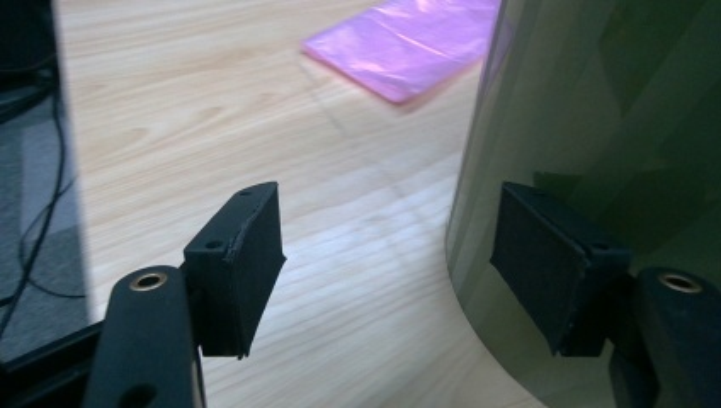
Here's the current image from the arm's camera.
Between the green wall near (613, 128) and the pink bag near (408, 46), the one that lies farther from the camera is the pink bag.
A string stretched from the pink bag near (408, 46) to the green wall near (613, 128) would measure 25.6 centimetres.
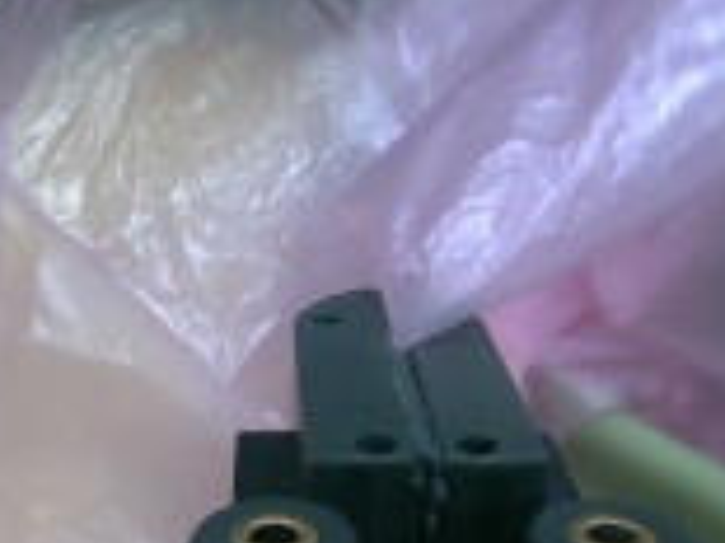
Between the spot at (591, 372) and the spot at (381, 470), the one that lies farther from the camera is the spot at (591, 372).
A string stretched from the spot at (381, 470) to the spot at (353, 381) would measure 1.5 centimetres.
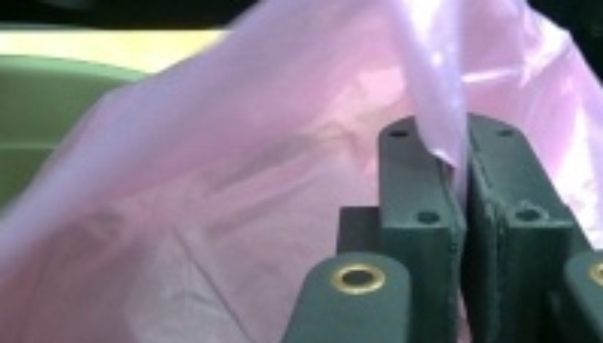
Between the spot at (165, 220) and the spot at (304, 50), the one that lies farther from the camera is the spot at (165, 220).
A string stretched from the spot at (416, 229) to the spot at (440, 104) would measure 3.0 centimetres.
